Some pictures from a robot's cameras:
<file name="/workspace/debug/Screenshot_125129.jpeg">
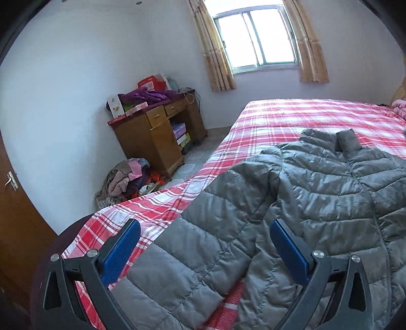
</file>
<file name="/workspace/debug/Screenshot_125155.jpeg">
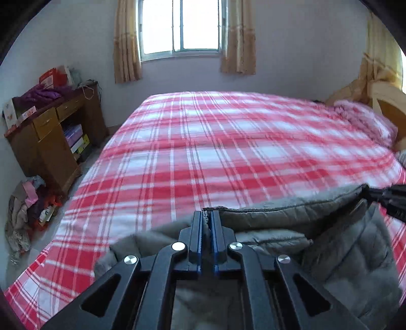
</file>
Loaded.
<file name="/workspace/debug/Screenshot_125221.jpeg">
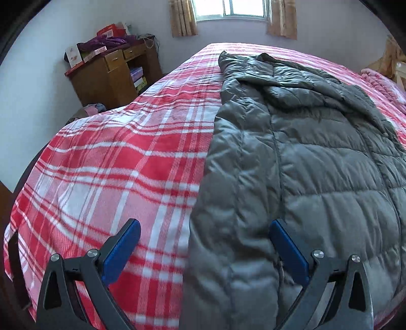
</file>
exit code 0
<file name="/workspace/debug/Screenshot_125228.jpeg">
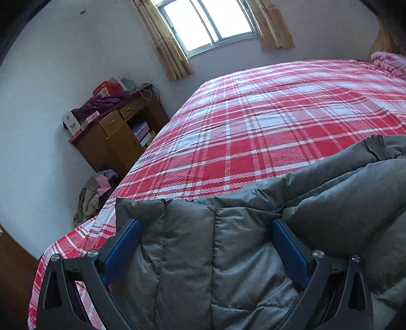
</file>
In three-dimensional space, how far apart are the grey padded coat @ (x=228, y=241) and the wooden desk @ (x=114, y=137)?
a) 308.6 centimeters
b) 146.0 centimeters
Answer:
b
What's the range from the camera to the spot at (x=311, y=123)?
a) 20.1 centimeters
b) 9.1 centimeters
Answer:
a
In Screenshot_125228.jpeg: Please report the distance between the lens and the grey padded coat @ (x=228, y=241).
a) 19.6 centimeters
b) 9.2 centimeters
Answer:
b
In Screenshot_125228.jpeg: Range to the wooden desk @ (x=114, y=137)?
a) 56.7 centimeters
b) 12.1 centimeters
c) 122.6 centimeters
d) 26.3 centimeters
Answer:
c
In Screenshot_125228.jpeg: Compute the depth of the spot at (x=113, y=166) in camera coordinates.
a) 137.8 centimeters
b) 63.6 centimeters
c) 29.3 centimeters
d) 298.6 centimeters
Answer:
a
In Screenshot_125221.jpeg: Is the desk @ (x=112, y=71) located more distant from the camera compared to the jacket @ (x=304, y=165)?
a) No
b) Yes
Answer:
b
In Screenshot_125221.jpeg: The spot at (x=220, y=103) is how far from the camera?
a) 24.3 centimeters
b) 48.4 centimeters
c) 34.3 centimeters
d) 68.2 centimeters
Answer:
a
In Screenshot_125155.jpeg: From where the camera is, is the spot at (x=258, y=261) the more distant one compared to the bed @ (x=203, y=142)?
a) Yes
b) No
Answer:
b
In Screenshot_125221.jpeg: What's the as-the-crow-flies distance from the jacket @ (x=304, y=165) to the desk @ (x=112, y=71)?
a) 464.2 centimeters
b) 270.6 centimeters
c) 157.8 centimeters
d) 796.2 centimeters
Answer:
c
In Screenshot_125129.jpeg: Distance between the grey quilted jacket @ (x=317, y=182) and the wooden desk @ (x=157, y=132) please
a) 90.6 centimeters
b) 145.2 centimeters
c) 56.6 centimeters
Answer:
b
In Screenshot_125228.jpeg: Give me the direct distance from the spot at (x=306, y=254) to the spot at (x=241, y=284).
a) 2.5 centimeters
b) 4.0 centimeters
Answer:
b
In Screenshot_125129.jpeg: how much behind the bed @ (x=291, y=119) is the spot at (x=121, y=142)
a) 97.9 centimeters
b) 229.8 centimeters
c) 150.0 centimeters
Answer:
a
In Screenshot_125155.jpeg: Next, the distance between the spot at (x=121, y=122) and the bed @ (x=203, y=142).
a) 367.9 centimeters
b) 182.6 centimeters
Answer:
b
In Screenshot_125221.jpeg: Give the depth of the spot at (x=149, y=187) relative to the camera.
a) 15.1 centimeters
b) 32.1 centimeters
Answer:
a
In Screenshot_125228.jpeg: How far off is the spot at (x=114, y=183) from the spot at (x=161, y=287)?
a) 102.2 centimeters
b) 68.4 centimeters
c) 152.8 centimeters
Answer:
c
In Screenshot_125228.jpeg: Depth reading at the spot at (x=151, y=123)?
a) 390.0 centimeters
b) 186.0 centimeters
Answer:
b
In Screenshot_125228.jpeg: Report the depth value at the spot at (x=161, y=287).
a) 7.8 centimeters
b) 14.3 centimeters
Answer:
a
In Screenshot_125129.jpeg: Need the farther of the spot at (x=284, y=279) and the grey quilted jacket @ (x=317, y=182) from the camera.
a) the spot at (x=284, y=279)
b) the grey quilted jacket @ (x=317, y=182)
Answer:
b
